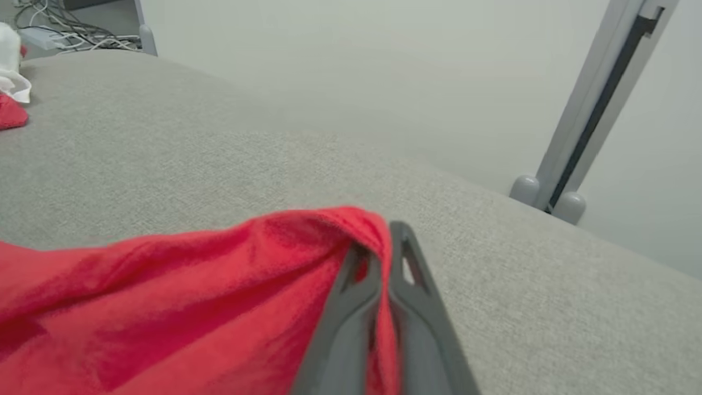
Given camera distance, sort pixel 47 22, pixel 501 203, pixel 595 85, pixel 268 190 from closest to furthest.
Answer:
pixel 268 190, pixel 501 203, pixel 595 85, pixel 47 22

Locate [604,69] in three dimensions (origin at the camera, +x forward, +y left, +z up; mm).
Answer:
(465, -315, 160)

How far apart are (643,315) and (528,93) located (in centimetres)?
37.4

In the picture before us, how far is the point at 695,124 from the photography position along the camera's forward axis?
42.7cm

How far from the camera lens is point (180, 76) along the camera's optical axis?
49.2cm

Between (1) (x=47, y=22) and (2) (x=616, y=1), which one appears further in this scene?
(1) (x=47, y=22)

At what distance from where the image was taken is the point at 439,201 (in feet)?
1.03

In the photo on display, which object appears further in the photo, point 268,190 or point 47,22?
point 47,22

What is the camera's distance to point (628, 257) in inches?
11.37

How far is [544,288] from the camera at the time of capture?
24.2 cm

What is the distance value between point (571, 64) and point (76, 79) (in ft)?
1.90

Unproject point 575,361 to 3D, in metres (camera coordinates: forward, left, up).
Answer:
(0.198, -0.121, -0.089)

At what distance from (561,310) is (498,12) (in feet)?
1.39

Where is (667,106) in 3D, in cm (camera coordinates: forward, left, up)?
(43.8, -38.1, 11.2)

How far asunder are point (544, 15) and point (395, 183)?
0.33 meters

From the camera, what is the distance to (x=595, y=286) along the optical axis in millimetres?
249

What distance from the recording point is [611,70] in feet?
1.53

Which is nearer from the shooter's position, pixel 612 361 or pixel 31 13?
pixel 612 361

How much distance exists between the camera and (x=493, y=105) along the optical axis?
1.854ft

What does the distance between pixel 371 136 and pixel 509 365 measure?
57.0 cm

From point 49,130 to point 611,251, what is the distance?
0.47 metres

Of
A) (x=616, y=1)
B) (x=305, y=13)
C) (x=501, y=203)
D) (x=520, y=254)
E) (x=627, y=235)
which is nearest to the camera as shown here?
(x=520, y=254)

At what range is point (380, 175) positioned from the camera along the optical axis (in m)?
0.34
